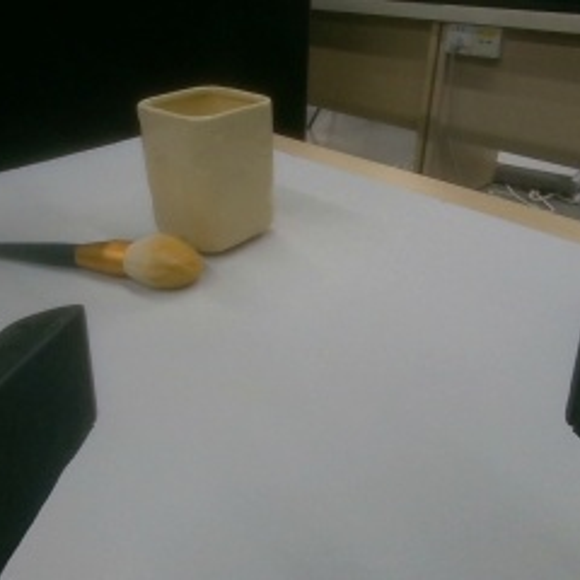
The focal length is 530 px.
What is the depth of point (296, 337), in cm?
33.2
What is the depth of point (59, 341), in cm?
8.1
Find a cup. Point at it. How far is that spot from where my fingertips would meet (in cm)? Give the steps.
Where the fingertips would meet: pixel (320, 320), depth: about 11.2 cm
Cup: pixel (206, 124), depth: about 35.7 cm
Ahead = object depth - fingertip depth = 35.7 - 11.2 = 24.5 cm
Right of the fingertips: about -5.8 cm
Down from the fingertips: about -11.9 cm
Distance = sqrt(ahead^2 + right^2 + down^2) = sqrt(24.5^2 + (-5.8)^2 + (-11.9)^2) = 27.8 cm
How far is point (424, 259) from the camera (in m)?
0.413
